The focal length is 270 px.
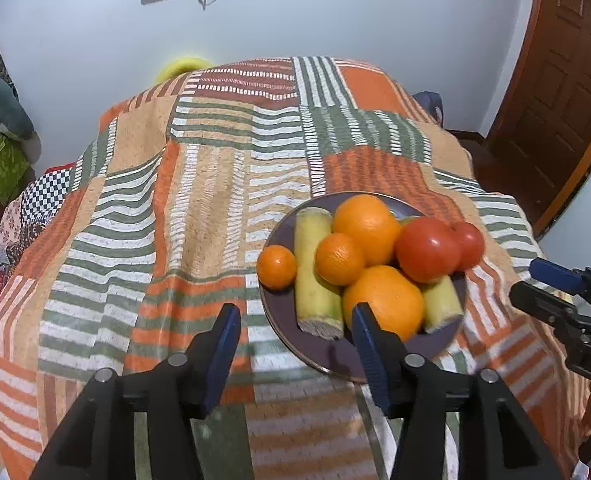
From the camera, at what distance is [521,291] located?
0.404 feet

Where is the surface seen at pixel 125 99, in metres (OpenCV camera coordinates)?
(-0.768, -0.636, 0.889)

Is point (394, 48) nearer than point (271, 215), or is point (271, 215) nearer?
point (271, 215)

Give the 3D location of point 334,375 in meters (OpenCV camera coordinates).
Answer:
(0.028, 0.098, 0.172)

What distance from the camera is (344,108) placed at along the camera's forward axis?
40.4 cm

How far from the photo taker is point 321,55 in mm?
1016

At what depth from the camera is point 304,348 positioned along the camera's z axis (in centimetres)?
18.4

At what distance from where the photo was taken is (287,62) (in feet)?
1.53

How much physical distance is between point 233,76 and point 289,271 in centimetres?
39.4

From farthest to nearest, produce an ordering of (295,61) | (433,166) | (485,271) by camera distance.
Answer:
1. (295,61)
2. (433,166)
3. (485,271)

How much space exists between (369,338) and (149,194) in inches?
11.22

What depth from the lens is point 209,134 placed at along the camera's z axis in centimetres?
32.7

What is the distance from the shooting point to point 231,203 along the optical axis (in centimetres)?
29.5

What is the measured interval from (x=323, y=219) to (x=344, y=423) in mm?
170

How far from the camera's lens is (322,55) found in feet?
3.33

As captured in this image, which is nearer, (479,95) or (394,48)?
(394,48)

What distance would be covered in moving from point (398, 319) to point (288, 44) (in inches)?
47.67
